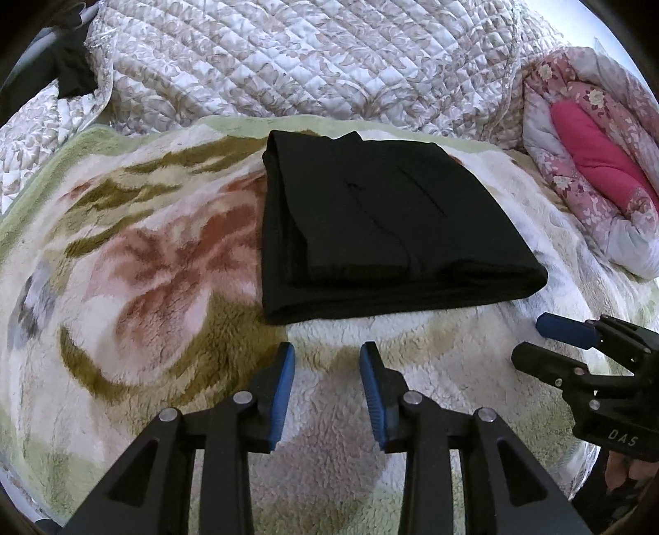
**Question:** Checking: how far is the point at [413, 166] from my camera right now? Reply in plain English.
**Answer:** The camera's distance to the point at [413, 166] comes out to 8.1 inches.

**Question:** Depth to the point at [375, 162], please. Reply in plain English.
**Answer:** The camera sees the point at [375, 162] at a depth of 8.0 inches.

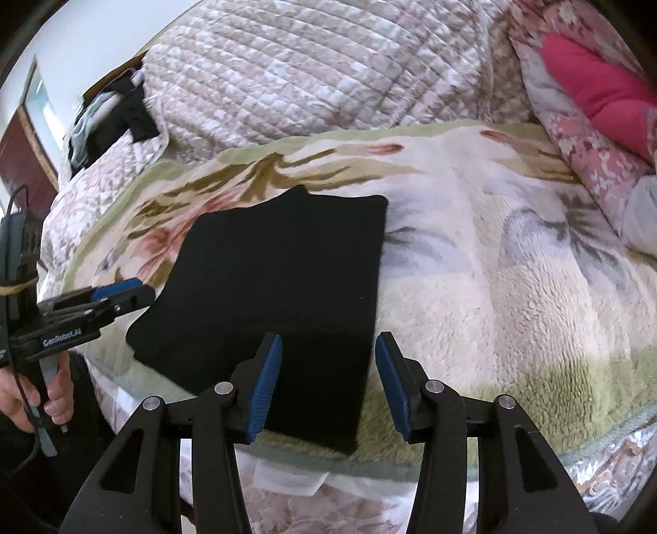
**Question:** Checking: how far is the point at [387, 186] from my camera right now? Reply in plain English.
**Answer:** The camera's distance to the point at [387, 186] comes out to 10.0 inches.

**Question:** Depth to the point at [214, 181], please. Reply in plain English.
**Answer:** The camera sees the point at [214, 181] at a depth of 16.6 inches.

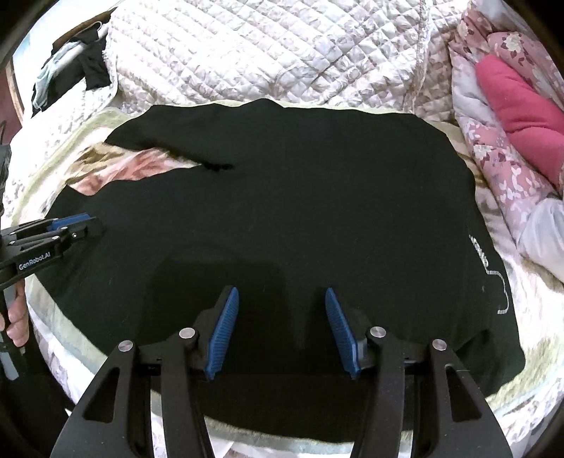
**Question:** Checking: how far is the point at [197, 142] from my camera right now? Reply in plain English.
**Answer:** The camera's distance to the point at [197, 142] comes out to 9.4 inches.

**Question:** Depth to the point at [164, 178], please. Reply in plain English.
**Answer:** The camera sees the point at [164, 178] at a depth of 8.7 inches.

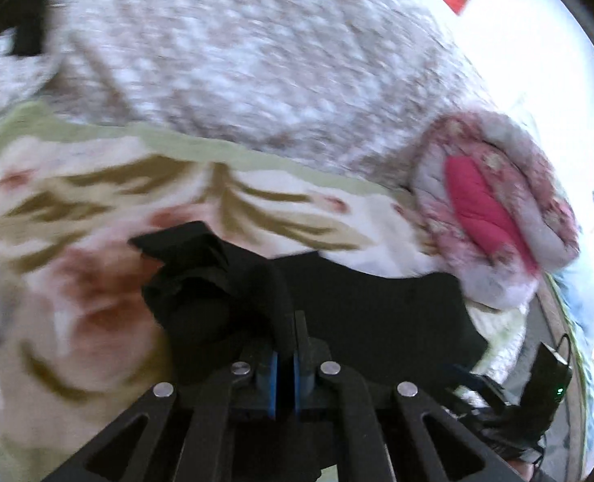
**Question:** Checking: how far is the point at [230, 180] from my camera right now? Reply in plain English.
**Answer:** The camera's distance to the point at [230, 180] comes out to 13.5 inches.

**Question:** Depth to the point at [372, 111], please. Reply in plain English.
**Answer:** The camera sees the point at [372, 111] at a depth of 17.8 inches.

